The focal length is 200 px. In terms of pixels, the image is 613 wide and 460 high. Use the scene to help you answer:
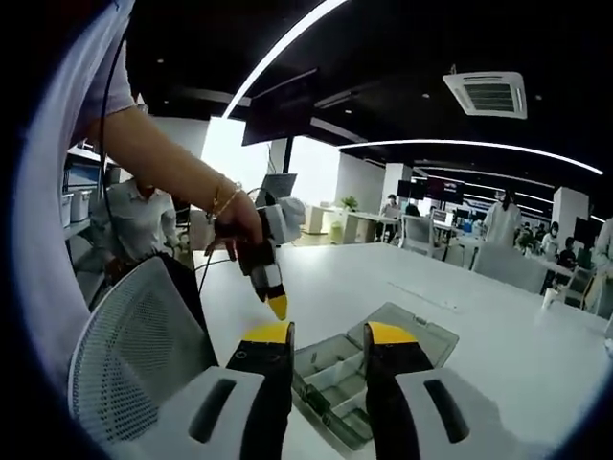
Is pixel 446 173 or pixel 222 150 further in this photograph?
pixel 446 173

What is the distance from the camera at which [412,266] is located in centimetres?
90.0

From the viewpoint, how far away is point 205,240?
2.36 meters

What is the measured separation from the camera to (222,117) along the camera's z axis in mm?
3357

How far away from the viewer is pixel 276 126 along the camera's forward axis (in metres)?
0.90

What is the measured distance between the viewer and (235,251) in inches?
13.67

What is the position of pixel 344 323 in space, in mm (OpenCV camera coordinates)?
(49, 195, 406)

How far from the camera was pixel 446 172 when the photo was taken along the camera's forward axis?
501.5cm

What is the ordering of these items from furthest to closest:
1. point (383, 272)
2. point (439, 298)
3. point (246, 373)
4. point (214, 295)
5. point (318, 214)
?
point (318, 214) > point (383, 272) > point (439, 298) > point (214, 295) > point (246, 373)

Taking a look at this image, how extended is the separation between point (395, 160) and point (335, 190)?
2077 millimetres

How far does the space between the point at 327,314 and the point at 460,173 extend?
20.416 feet

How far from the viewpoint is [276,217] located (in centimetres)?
31.1

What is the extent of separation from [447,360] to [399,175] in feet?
18.74

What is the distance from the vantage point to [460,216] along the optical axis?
4864 mm

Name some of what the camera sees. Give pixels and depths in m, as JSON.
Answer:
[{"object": "box", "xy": [335, 379], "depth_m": 0.229}]

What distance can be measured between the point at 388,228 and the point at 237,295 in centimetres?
414.8

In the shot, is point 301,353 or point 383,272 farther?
point 383,272

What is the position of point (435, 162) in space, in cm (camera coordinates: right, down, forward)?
(313.7, -197.0, 470.6)
